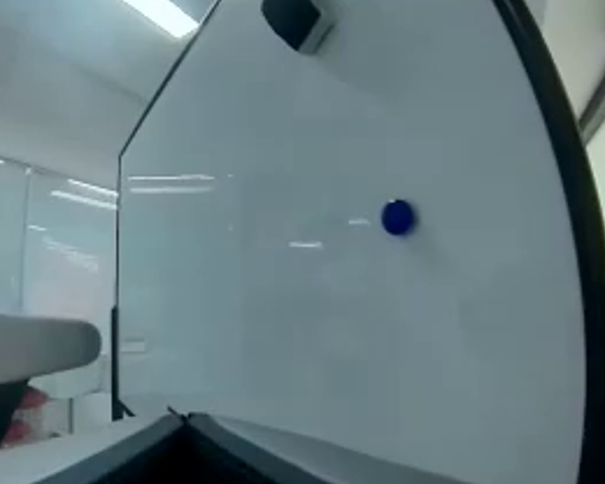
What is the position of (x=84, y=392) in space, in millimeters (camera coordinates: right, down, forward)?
(-1506, 1121, 2080)

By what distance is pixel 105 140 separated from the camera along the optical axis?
2876 millimetres

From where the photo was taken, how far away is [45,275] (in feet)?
7.606

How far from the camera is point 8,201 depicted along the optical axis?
6.811 ft

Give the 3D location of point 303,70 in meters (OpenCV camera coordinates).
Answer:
(0.009, -0.207, 0.415)

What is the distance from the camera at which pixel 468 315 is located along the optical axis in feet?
0.891

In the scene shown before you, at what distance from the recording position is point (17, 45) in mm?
2039

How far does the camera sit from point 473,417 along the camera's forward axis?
25.8cm

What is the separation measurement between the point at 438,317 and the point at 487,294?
0.143ft

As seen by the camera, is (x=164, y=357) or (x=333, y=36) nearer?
(x=333, y=36)

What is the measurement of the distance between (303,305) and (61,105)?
10.349 ft

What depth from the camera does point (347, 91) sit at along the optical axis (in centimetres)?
36.7

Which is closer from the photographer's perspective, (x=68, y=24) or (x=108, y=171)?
(x=68, y=24)

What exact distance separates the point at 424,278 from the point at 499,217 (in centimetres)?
7.6

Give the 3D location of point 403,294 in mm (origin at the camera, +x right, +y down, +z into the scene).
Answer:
(88, 44, 314)

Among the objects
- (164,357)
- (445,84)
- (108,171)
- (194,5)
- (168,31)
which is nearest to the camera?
(445,84)

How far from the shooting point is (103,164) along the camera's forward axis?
2.866m

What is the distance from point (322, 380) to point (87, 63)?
11.060 feet

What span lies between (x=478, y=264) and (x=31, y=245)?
299.1 centimetres

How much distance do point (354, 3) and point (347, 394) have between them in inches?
15.98

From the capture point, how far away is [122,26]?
225.6 centimetres

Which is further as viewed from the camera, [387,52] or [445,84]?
[387,52]

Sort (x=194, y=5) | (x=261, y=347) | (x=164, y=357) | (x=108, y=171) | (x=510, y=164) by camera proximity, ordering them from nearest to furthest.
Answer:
1. (x=510, y=164)
2. (x=261, y=347)
3. (x=164, y=357)
4. (x=194, y=5)
5. (x=108, y=171)
